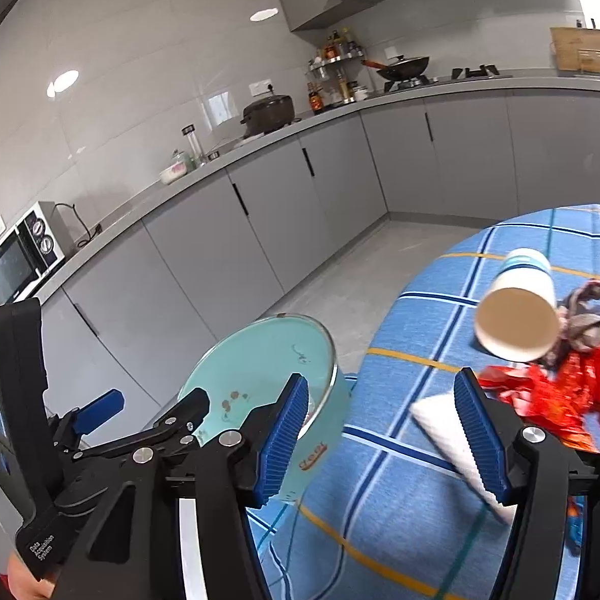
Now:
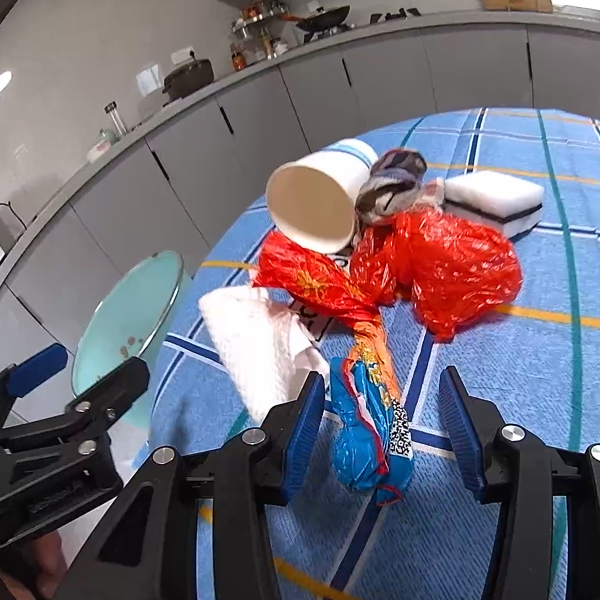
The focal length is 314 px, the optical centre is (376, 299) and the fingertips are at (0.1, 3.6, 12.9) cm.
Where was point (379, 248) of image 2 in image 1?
[580, 371]
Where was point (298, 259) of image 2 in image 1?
[551, 389]
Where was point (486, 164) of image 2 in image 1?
out of view
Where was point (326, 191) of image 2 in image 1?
[535, 311]
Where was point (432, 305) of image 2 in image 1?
out of view
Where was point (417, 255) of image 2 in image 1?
out of view
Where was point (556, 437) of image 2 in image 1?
out of view
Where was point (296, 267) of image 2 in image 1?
[549, 397]
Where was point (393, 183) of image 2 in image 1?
out of view
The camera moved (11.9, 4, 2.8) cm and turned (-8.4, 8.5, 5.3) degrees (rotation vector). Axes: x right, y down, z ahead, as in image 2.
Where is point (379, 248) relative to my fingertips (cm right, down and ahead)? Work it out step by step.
Match in image 1: (580, 371)
Lens distortion: too large to triangulate
Depth ≈ 17.9 cm
Right of the camera = (x − centre x) × depth ÷ focal length = (379 − 376) × 17.9 ÷ 314 = 0.2 cm
Down from the camera = (y − centre y) × depth ÷ focal length = (248 − 299) × 17.9 ÷ 314 = -2.9 cm
Offset = (right, down, depth) − fingertips = (0.2, -2.9, 17.9) − (0.1, 3.6, 12.9) = (0.1, -6.5, 5.0) cm
Between the fingers? no
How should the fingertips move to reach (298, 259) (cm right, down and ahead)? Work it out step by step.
Match in image 1: (551, 389)
Lens distortion: too large to triangulate
Depth ≈ 14.9 cm
Right of the camera = (x − centre x) × depth ÷ focal length = (298 − 376) × 14.9 ÷ 314 = -3.7 cm
Down from the camera = (y − centre y) × depth ÷ focal length = (259 − 299) × 14.9 ÷ 314 = -1.9 cm
Offset = (right, down, depth) − fingertips = (-3.7, -1.9, 14.9) − (0.1, 3.6, 12.9) = (-3.8, -5.5, 2.0) cm
Between the fingers? no
